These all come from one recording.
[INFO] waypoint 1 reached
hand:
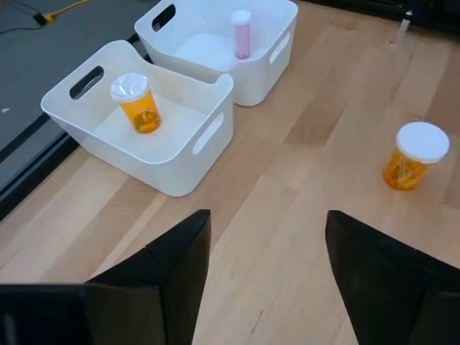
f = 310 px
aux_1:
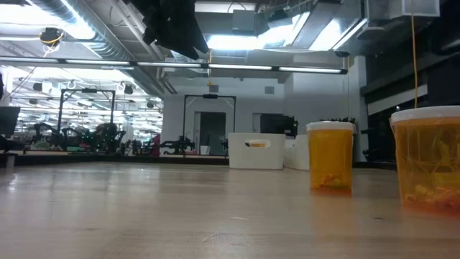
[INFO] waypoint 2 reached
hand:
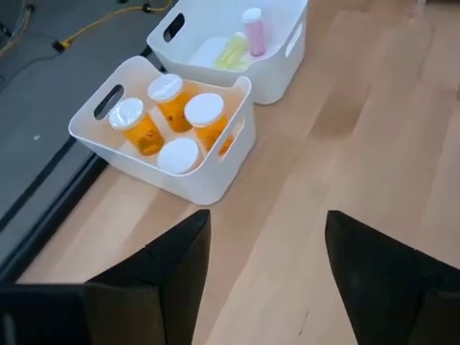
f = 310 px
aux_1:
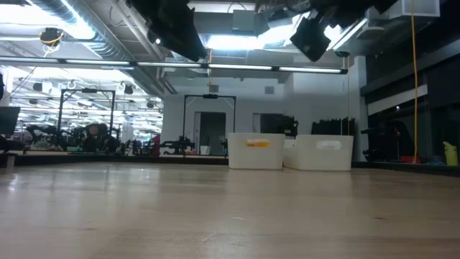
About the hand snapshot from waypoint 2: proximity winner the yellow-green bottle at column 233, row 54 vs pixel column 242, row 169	Pixel column 242, row 169
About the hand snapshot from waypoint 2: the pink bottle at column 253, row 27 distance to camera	43.8 centimetres
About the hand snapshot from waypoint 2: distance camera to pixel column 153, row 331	5.8 centimetres
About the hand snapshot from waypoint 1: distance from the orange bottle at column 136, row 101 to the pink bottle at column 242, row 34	19.2 centimetres
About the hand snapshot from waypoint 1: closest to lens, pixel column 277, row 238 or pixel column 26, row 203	Pixel column 277, row 238
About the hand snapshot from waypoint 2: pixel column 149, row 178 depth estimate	37.7 centimetres
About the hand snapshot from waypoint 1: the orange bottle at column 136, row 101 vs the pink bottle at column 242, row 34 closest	The orange bottle
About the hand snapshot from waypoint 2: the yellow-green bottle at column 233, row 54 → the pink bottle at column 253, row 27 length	6.7 centimetres
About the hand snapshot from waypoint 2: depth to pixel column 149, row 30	239.5 centimetres
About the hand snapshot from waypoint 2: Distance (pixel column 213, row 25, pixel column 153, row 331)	53.3 centimetres
